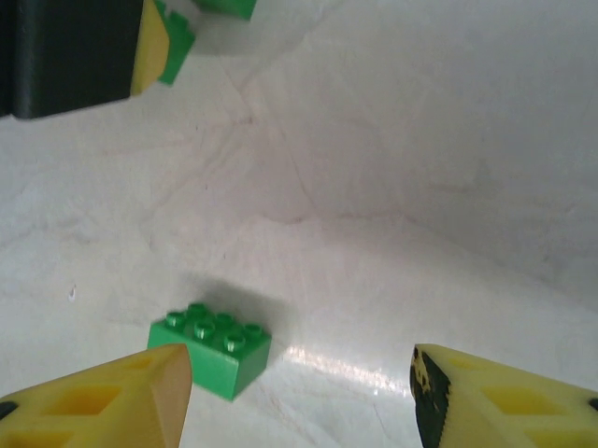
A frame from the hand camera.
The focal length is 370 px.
(1) Can you see if the flat green brick at [210, 350] is left of the fingertips?
Solution: yes
(2) By how much should the gripper move forward to bring its tips level with the flat green brick at [210, 350]?
Solution: 4.8 centimeters
